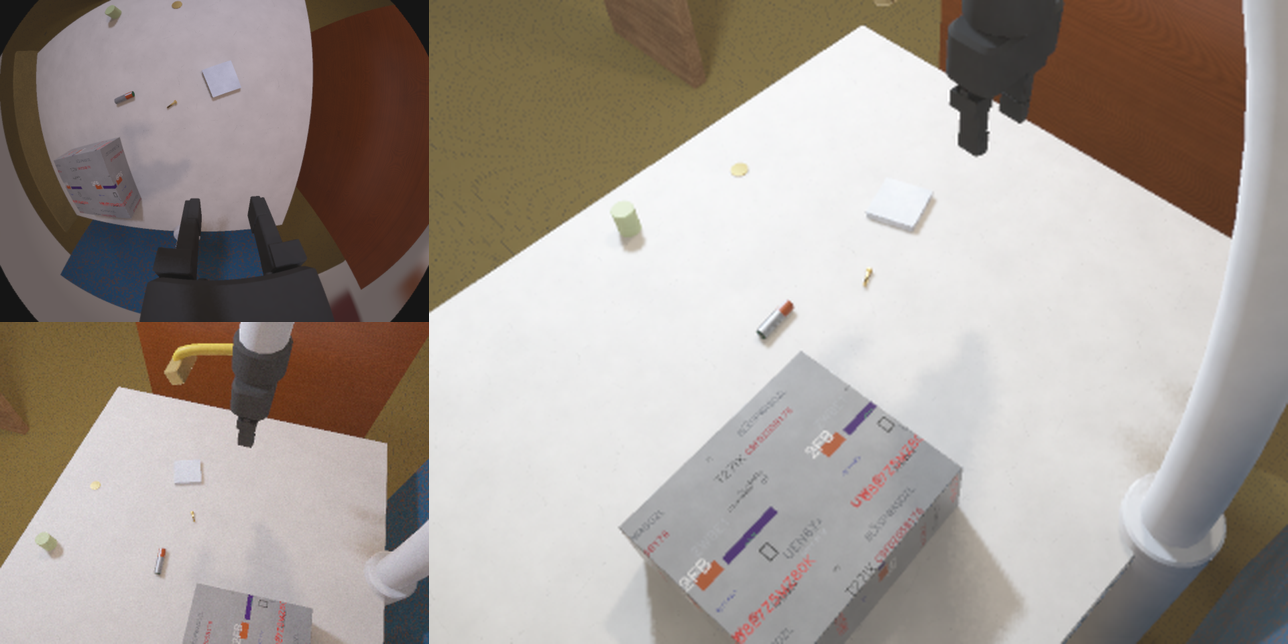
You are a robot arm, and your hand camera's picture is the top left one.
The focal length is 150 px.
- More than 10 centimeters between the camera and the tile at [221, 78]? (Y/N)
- Y.
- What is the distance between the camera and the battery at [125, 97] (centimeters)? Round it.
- 26 centimeters.
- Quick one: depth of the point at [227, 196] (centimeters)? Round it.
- Approximately 39 centimeters.
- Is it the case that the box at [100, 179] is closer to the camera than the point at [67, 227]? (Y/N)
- Y.
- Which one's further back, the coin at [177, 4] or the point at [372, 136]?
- It would be the point at [372, 136].
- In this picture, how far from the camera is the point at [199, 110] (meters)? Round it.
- Roughly 0.30 meters.
